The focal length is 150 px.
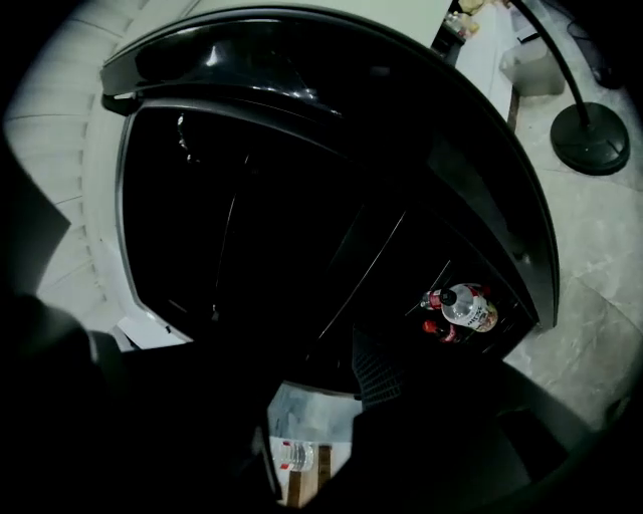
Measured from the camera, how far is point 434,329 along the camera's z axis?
291 mm

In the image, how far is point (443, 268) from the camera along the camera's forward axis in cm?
44.5

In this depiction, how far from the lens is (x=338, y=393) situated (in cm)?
23.1

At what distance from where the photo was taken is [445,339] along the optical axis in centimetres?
28.8

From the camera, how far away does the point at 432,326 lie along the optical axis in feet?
0.967
